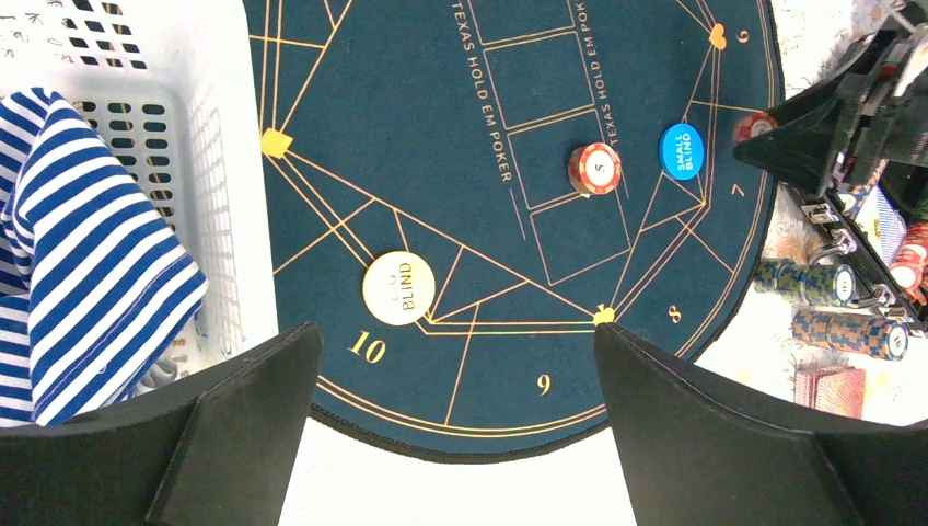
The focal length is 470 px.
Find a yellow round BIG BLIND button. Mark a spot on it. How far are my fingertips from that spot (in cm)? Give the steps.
Where the fingertips would meet: pixel (459, 327), depth ≈ 14.9 cm
Yellow round BIG BLIND button: pixel (397, 289), depth ≈ 32.2 cm
Forward = object depth - fingertip depth = 32.2 - 14.9 = 17.3 cm
Right of the fingertips ≈ -4.5 cm
Down from the fingertips ≈ -0.4 cm
Straight-line distance = √(forward² + right² + down²) = √(17.3² + (-4.5)² + (-0.4)²) = 17.9 cm
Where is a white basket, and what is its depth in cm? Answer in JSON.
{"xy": [146, 59], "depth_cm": 24.1}
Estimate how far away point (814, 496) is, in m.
0.058
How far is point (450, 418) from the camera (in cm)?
34.7
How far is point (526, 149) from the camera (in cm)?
36.4
